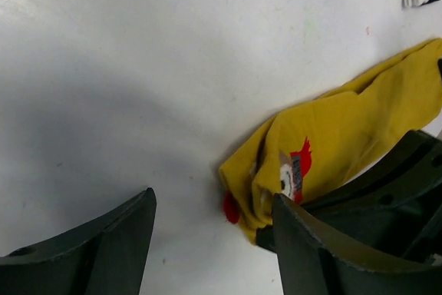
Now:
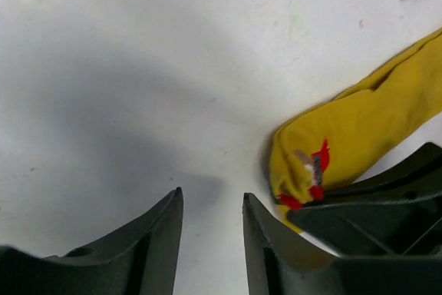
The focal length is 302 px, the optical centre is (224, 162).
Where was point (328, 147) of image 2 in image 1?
moved
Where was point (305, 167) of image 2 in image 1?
moved
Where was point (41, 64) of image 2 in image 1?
[74, 57]
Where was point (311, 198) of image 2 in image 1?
moved
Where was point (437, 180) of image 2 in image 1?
moved
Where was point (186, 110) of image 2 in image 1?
[208, 108]
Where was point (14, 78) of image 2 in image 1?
[48, 71]
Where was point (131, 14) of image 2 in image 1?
[161, 12]
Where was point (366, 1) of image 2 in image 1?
[372, 9]
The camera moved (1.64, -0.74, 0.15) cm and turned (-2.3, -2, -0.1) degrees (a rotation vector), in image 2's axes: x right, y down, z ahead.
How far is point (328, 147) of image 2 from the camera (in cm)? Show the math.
Match in image 1: it moved, so can't triangulate
Depth ≈ 21.4 cm
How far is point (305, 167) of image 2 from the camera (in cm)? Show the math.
Match in image 1: it moved, so can't triangulate
Depth ≈ 18.9 cm
